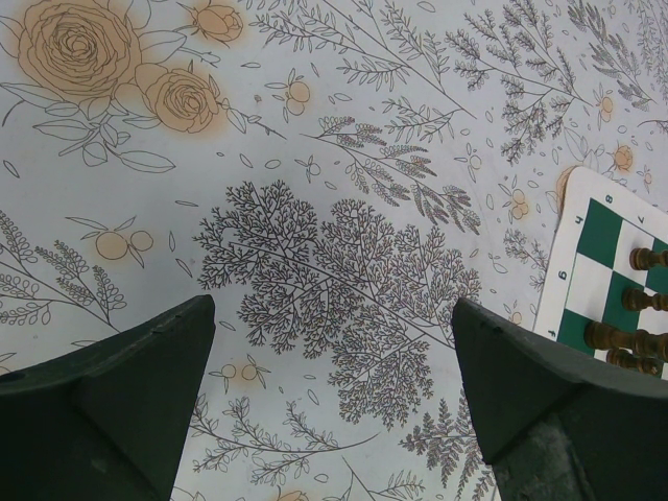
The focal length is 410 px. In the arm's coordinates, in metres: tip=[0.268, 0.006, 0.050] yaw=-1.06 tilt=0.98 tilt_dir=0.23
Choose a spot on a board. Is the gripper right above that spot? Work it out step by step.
Board: pixel (606, 221)
Where the gripper would land: (296, 300)
Offset right in the image ≈ 0.214 m
Offset up in the image ≈ 0.051 m
Image right, in the arm's axes = (cos(yaw), sin(yaw)) = (cos(-1.06), sin(-1.06)) = (0.489, -0.872)
Image up, in the arm's axes = (-sin(yaw), cos(yaw)) = (0.872, 0.489)
Move = offset right × image right + offset up × image up = 0.214 × (0.489, -0.872) + 0.051 × (0.872, 0.489) = (0.149, -0.162) m
Target = tip + move = (0.268, 0.006) + (0.149, -0.162) = (0.417, -0.156) m
Length of the move = √(0.149² + (-0.162)²) = 0.220 m
Lined up (within 0.02 m)? 0.220 ≥ 0.02, so no
